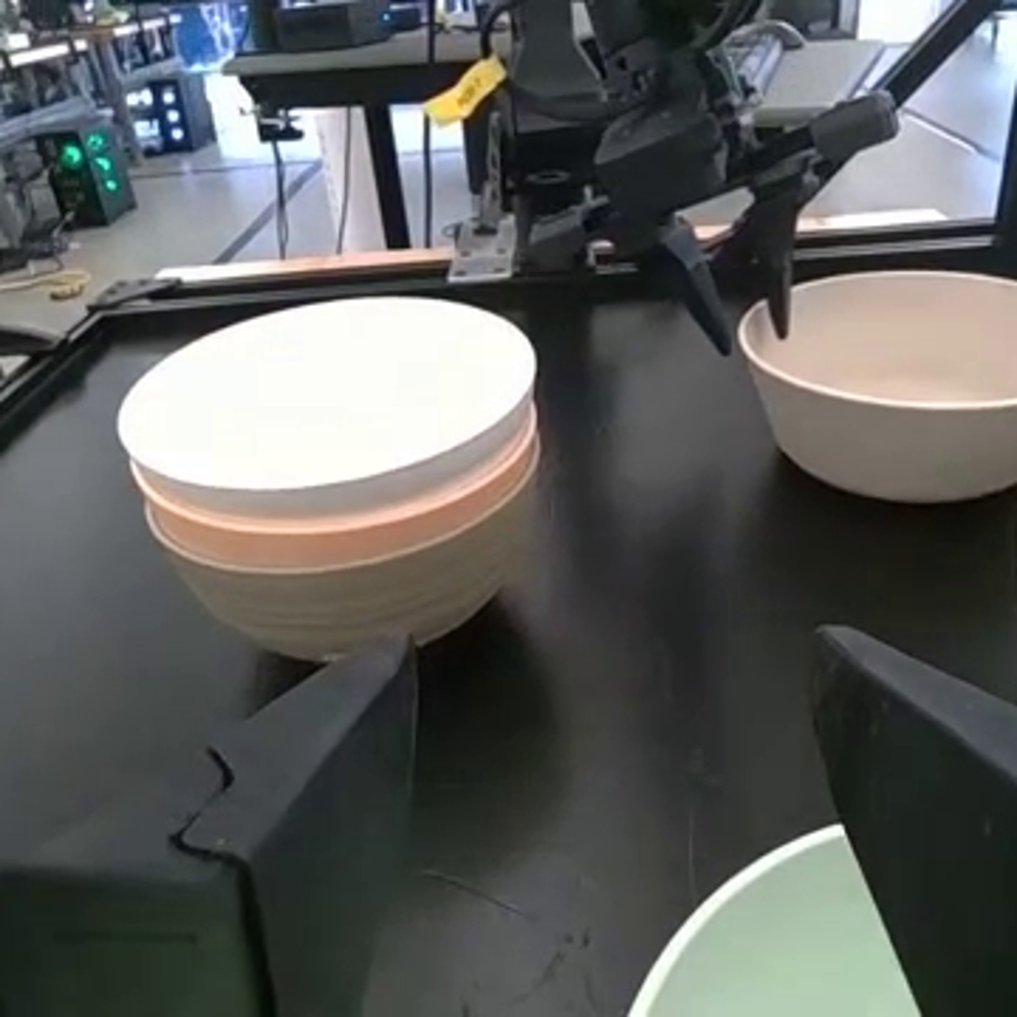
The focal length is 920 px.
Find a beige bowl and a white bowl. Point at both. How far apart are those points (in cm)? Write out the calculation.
Beige bowl: pixel (933, 377), depth ≈ 51.1 cm
White bowl: pixel (317, 413), depth ≈ 34.6 cm
Difference in the image plane ≈ 30.8 cm
Depth difference = 51.1 - 34.6 = 16.5 cm
Straight-line distance = sqrt(difference in the image plane^2 + depth difference^2) = sqrt(30.8^2 + 16.5^2) = 34.9 cm
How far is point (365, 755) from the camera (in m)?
0.082
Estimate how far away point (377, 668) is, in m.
0.093
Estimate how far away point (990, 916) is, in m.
0.072
